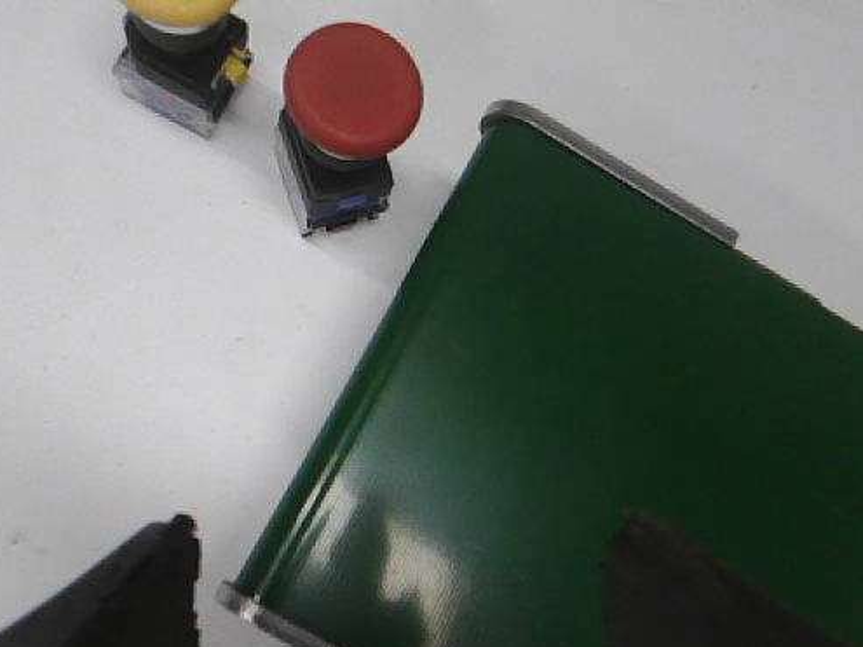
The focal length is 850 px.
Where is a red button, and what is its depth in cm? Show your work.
Location: (354, 79)
Edge pixels: (285, 90), (421, 90)
Size in pixels = 421 - 285 = 136 px
True size: about 3.7 cm
Depth = focal length * true size / size in pixels = 850 * 3.7 / 136 = 23.1 cm
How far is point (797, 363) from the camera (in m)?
0.254
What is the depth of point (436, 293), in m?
0.235
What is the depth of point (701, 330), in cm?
24.9
